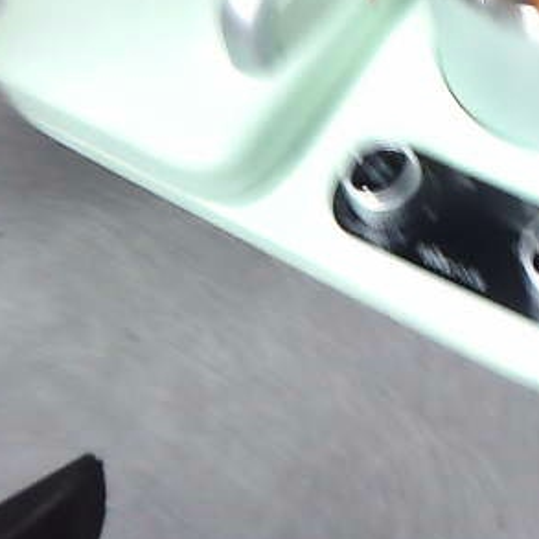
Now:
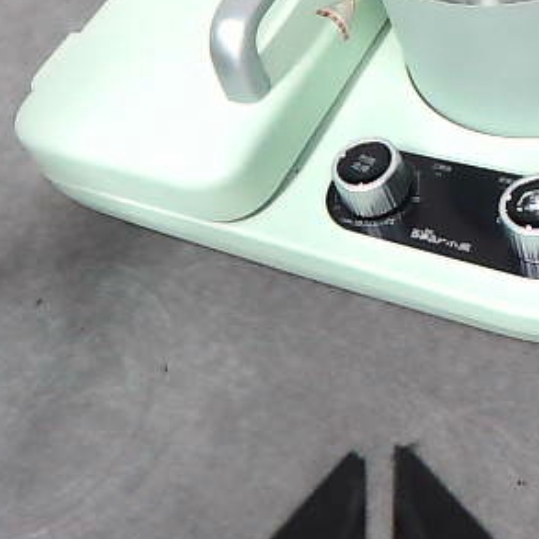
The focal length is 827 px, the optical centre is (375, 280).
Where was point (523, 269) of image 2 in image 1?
[537, 315]
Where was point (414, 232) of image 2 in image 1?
[422, 249]
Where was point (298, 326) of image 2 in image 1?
[283, 312]
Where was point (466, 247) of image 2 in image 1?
[478, 278]
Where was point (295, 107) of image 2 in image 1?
[306, 81]
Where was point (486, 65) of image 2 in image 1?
[533, 87]
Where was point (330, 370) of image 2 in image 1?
[313, 368]
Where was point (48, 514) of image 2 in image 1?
[1, 481]
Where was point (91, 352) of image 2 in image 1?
[53, 304]
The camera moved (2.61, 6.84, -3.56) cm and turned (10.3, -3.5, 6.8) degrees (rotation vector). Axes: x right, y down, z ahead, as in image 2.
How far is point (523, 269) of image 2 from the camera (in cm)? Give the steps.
Match in image 1: (537, 315)
Lens distortion: small
With the camera's turn undone = (537, 315) rotated by (-10.3, 3.5, -6.8) degrees = (607, 445)
Parallax in y = 445 - 269 = 176 px
Pixels from centre = 445 - 280 = 165 px
Depth = (focal length · move down - pixels from centre · move ahead) / parallax = (827 · 6.84 - 165 · (-3.56)) / 176 = (5656.68 - (-587.4)) / 176 = 6244.08 / 176 = 35.5 cm
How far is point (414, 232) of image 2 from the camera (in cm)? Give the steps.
Match in image 1: (422, 249)
Lens distortion: small
With the camera's turn undone = (422, 249) rotated by (-10.3, 3.5, -6.8) degrees = (478, 390)
Parallax in y = 390 - 232 = 158 px
Pixels from centre = 390 - 280 = 110 px
Depth = (focal length · move down - pixels from centre · move ahead) / parallax = (827 · 6.84 - 110 · (-3.56)) / 158 = (5656.68 - (-391.6)) / 158 = 6048.28 / 158 = 38.3 cm
